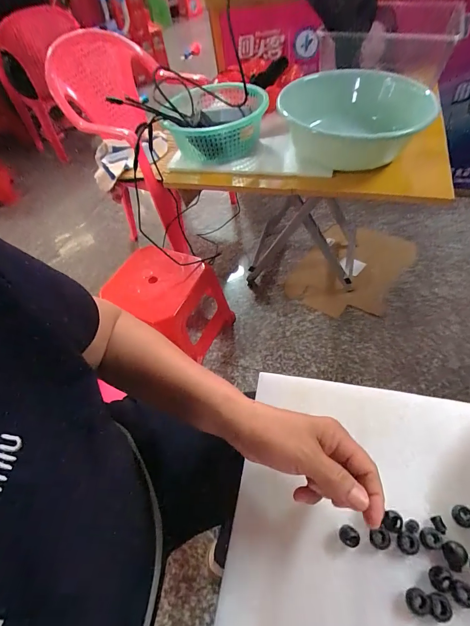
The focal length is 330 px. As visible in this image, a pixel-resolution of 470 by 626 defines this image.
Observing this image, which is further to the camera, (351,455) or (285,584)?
(285,584)

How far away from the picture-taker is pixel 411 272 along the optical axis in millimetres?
1206

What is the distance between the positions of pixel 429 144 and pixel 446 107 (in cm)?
61.2

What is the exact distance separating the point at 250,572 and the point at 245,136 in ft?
2.684

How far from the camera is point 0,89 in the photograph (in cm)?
191.8

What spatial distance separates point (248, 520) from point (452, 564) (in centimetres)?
17.8

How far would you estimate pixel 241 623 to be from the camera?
0.283 metres

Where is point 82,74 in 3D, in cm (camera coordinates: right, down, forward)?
(-67.3, -105.2, 144.3)

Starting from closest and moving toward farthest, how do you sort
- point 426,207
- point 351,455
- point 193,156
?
1. point 351,455
2. point 193,156
3. point 426,207

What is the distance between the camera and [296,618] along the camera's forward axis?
0.281 meters

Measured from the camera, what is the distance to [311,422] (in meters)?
0.275

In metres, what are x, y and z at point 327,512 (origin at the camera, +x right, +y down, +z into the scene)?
(0.089, 0.192, 0.315)

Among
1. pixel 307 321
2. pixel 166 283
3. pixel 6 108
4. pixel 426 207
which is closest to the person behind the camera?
pixel 166 283

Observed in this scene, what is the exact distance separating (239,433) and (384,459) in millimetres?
162

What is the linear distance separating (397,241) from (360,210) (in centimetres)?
24.0

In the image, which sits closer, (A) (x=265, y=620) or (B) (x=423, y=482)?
(A) (x=265, y=620)

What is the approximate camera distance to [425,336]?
3.335 ft

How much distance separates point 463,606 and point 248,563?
177mm

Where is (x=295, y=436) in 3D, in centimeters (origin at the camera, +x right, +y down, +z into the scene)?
(4.9, 10.1, 26.7)

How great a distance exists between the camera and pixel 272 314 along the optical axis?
1.093 metres

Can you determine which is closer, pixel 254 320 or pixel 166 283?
pixel 166 283

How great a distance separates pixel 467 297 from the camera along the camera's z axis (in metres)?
1.123

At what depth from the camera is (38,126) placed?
2124mm
